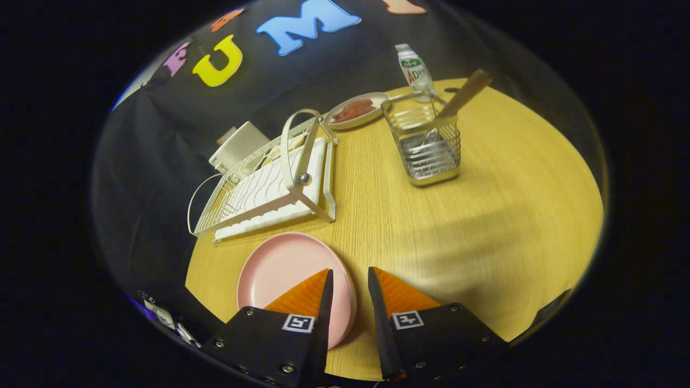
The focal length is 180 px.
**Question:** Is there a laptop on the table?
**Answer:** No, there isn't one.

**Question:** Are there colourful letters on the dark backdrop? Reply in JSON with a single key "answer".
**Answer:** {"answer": "yes"}

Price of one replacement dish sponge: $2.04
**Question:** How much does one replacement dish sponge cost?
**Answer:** One replacement dish sponge costs $2.04.

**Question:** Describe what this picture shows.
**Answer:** A two-fingered gripper with orange tips reaches over a wooden table holding a plate, a white rack, a wire basket, a dish and a bottle, with colourful letters on a dark backdrop behind.

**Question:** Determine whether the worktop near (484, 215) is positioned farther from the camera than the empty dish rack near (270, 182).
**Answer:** No.

